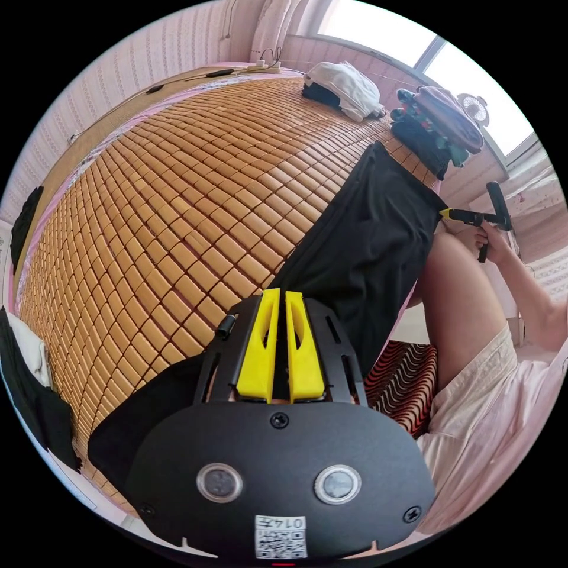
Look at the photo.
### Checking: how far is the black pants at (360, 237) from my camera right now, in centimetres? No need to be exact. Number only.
24

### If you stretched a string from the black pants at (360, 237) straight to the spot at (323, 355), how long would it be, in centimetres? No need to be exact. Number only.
23

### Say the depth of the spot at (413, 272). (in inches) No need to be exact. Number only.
10

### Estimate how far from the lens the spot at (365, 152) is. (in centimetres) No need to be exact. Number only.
31

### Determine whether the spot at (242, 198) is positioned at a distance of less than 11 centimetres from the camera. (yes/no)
no

